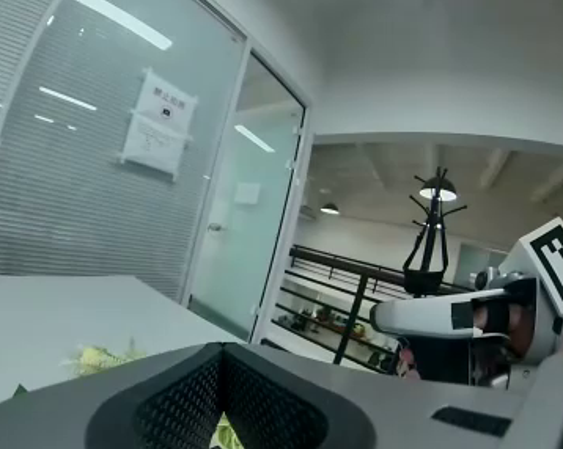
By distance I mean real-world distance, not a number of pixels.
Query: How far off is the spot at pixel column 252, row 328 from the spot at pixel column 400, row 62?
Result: Approx. 2.925 m
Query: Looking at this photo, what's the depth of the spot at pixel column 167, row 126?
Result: Approx. 1.075 m
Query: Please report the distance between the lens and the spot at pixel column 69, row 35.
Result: Approx. 0.581 m
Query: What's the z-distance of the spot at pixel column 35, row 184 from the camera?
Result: Approx. 0.606 m
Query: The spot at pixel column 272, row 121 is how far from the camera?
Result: Approx. 2.238 m
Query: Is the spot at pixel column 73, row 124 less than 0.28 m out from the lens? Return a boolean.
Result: False
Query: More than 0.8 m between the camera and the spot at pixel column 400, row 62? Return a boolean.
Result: True
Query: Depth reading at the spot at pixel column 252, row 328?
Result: Approx. 2.094 m
